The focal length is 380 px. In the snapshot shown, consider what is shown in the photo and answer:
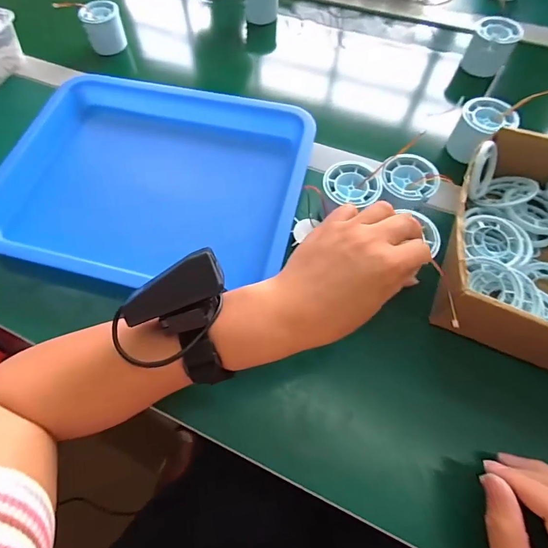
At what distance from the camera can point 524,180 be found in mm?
391

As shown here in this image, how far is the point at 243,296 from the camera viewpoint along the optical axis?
0.276 m

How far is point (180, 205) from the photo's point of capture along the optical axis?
48.9 centimetres

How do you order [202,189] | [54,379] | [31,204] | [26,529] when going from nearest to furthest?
[26,529] < [54,379] < [31,204] < [202,189]

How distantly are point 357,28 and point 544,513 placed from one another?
68.2 cm

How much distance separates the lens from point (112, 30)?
500 millimetres

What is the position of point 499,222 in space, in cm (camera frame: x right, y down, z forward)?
(21.1, -5.2, 37.3)

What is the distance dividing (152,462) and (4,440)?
0.400 meters

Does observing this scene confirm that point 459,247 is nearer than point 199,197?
Yes

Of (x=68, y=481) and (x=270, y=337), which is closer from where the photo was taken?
(x=270, y=337)

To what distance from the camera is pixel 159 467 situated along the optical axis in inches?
23.49

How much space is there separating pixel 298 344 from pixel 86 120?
0.405 metres

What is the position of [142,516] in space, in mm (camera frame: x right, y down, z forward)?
(-173, 311, 509)

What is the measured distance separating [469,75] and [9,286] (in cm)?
64.9

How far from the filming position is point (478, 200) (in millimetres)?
401

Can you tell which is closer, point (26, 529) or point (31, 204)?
point (26, 529)

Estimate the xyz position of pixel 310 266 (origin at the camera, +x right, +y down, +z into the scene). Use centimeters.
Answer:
(2.5, -0.7, 27.3)

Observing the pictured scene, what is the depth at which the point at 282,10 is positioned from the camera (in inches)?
25.73

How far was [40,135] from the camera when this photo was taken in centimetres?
42.1

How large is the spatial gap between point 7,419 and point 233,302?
0.550 ft

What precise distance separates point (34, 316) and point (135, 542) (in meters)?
0.309

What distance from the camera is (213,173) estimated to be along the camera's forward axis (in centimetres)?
48.0

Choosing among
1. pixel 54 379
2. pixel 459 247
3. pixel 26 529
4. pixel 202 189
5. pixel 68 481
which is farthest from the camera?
pixel 68 481
